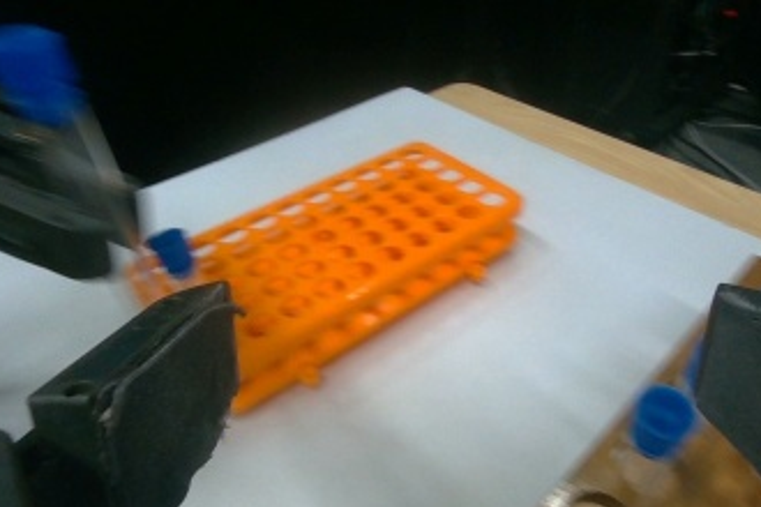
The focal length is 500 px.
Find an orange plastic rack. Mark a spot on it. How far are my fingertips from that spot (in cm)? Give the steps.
Where the fingertips would meet: pixel (453, 305), depth ≈ 11.2 cm
Orange plastic rack: pixel (342, 254), depth ≈ 32.3 cm
Ahead = object depth − fingertip depth = 32.3 − 11.2 = 21.1 cm
Right of the fingertips ≈ -5.5 cm
Down from the fingertips ≈ -2.0 cm
Distance = √(ahead² + right² + down²) = √(21.1² + (-5.5)² + (-2.0)²) = 21.9 cm
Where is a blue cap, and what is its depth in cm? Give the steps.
Location: (665, 415)
Edges: (641, 453), (679, 392)
Size in the image = √((679 − 641)² + (453 − 392)²) = 72 px
Actual size ≈ 2.1 cm
Distance = focal length × actual size / size in the image = 500 × 2.1 / 72 = 14.6 cm
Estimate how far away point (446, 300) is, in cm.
34.9
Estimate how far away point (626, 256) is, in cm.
37.2
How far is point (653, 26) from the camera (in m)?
1.300
